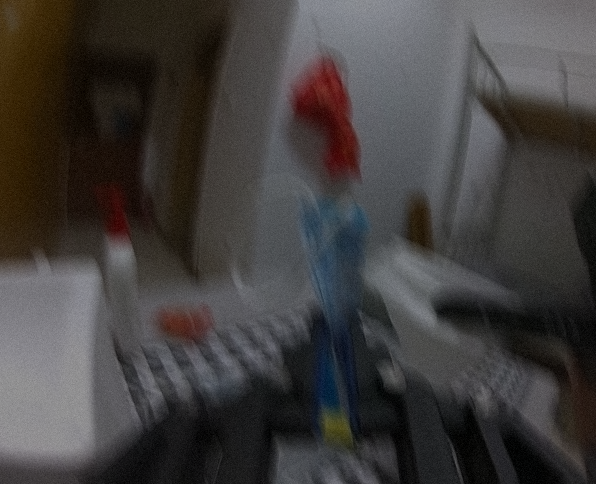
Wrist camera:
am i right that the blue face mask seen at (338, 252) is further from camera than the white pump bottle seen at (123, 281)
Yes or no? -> no
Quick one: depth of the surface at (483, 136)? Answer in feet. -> ~6.3 feet
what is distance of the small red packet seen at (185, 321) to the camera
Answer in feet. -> ~1.3 feet
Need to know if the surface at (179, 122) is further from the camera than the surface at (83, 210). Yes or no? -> no
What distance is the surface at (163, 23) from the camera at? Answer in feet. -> ~8.9 feet
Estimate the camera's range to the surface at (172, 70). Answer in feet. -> ~9.6 feet
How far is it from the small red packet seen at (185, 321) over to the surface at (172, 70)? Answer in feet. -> ~11.8 feet
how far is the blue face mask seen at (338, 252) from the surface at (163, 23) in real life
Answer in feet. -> ~13.5 feet
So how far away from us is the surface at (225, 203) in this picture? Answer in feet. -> ~5.7 feet
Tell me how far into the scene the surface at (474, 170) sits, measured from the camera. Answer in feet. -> ~6.6 feet
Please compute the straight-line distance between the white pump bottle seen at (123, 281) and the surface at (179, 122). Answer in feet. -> ~8.6 feet
